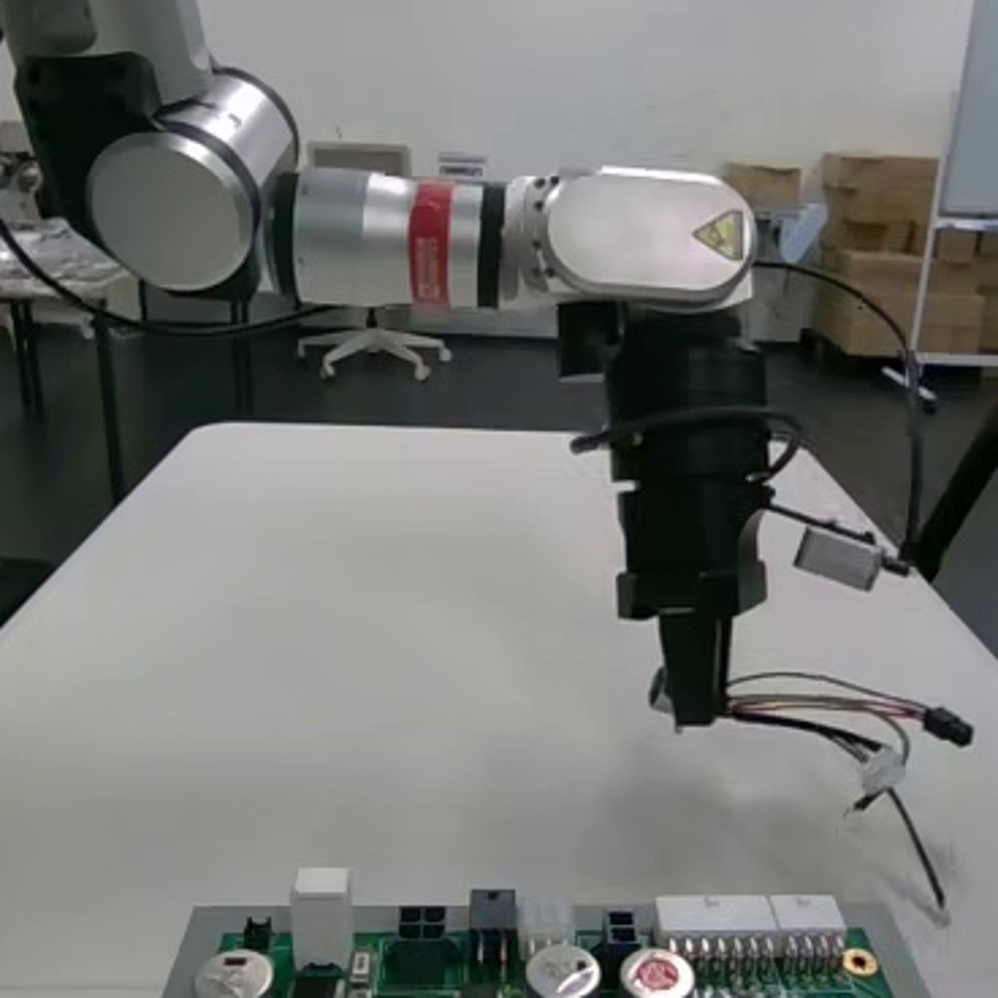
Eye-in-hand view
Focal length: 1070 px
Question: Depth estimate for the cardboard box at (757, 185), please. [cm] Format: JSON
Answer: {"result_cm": 527.3}

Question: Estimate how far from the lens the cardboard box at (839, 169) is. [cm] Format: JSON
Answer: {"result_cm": 525.2}

